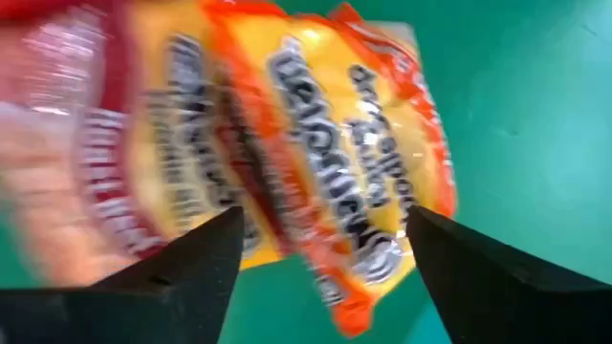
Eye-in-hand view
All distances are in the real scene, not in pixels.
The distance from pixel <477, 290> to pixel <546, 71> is 0.173 m.
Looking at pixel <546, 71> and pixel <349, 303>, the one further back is pixel <546, 71>.
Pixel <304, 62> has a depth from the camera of 0.102 m.
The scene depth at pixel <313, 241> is 0.110 m.
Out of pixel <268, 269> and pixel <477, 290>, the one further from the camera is pixel <268, 269>.
